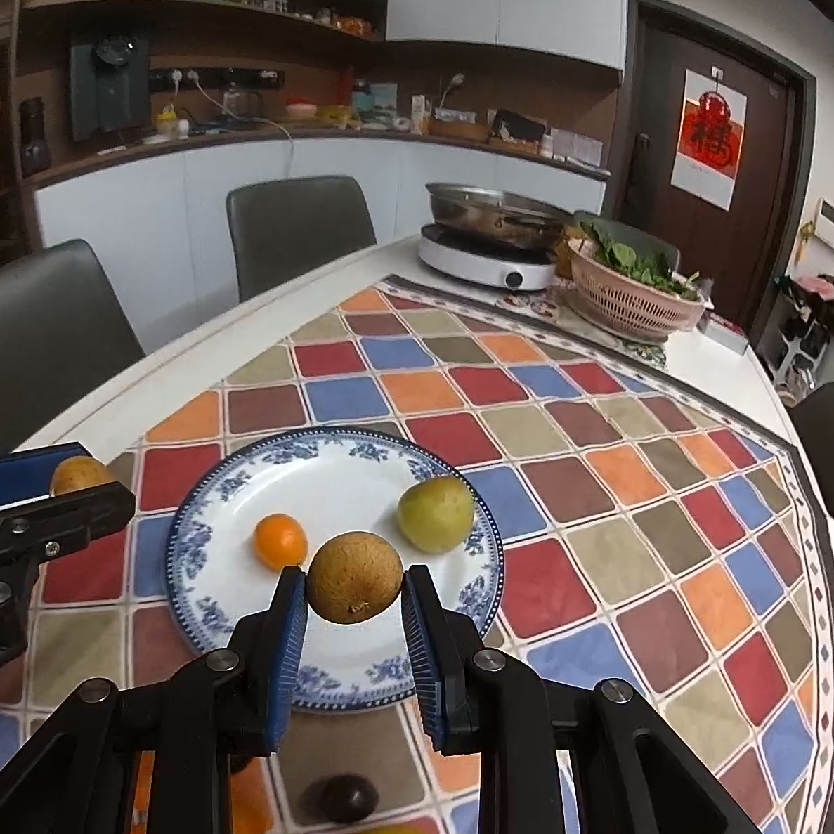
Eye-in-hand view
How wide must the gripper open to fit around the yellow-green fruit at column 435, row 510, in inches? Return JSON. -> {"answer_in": 1.9}
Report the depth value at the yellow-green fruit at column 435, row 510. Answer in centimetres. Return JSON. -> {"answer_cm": 25.3}
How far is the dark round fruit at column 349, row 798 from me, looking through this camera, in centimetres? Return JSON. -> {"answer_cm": 15.2}
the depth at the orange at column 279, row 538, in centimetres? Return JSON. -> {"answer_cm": 25.2}
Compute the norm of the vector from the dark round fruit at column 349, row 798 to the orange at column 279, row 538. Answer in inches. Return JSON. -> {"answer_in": 6.0}
